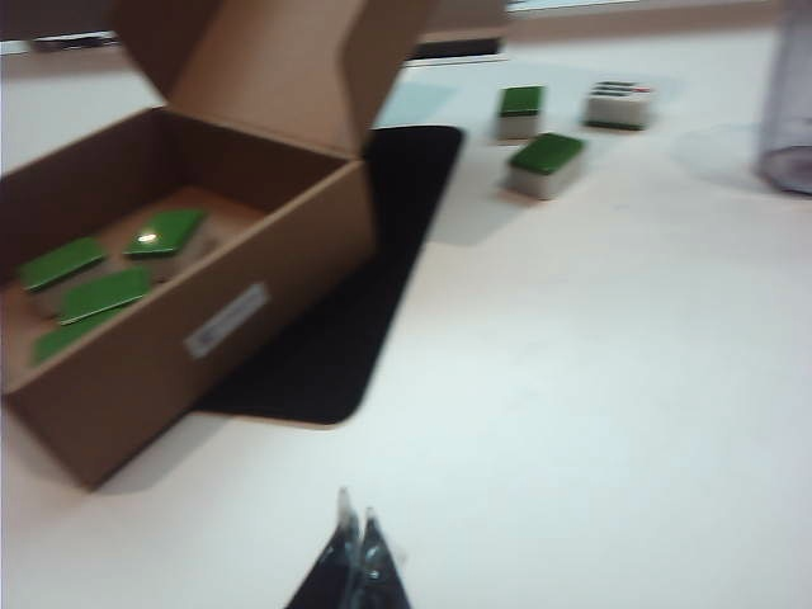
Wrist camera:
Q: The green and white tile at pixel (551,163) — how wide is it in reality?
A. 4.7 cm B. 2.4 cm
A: A. 4.7 cm
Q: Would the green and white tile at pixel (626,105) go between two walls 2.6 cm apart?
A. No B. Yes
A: A. No
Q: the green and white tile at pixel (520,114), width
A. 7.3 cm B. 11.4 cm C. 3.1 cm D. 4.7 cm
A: C. 3.1 cm
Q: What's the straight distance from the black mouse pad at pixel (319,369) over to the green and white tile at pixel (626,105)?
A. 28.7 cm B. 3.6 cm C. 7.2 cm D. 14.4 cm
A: A. 28.7 cm
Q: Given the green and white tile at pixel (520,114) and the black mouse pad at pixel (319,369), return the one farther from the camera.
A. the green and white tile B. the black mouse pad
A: A. the green and white tile
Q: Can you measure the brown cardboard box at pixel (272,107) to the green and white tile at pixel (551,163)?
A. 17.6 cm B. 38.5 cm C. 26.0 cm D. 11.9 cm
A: A. 17.6 cm
